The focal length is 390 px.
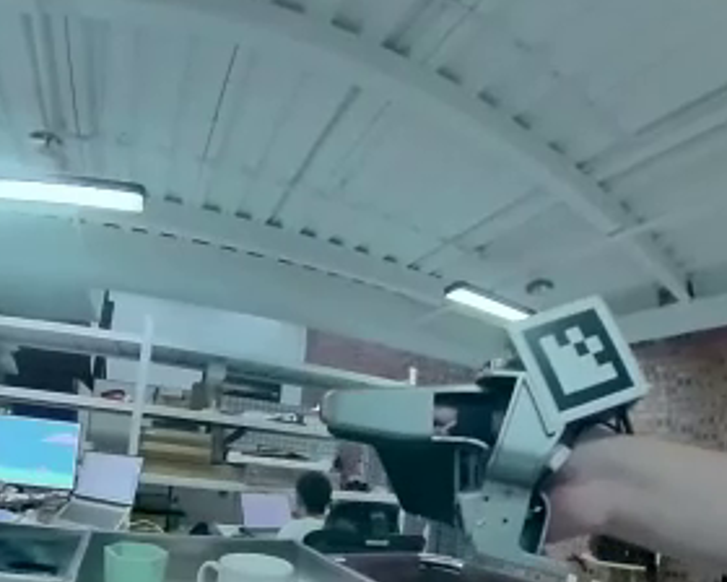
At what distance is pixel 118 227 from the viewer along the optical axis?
277.7cm

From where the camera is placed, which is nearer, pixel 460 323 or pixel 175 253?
pixel 175 253

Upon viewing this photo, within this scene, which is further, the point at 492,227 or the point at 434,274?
the point at 434,274

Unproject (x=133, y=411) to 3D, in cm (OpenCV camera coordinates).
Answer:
(-128.1, 62.1, 187.3)

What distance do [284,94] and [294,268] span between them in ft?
5.561

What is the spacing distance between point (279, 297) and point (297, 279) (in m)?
0.231

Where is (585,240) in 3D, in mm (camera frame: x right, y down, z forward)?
(1594, -430, 2937)

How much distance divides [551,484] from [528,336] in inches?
3.44

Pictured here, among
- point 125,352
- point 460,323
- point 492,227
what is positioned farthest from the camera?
point 460,323

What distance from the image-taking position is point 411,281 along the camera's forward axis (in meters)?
3.507

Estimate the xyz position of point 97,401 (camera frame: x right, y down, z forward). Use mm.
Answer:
(-1479, 540, 1803)

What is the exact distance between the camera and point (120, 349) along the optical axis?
219.7 centimetres

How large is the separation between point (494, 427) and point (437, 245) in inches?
119.58

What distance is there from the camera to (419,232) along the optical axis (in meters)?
3.059

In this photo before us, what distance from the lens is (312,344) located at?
14.215 feet

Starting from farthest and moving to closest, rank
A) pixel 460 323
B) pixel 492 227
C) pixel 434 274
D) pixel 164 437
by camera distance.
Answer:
pixel 460 323 > pixel 434 274 > pixel 492 227 > pixel 164 437

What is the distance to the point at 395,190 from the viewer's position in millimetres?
2644

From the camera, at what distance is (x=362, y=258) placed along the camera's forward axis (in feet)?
10.865

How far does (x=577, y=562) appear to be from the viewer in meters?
2.809

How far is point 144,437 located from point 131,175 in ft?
5.568

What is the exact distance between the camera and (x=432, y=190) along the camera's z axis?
2.644m

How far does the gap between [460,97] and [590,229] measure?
151.7cm
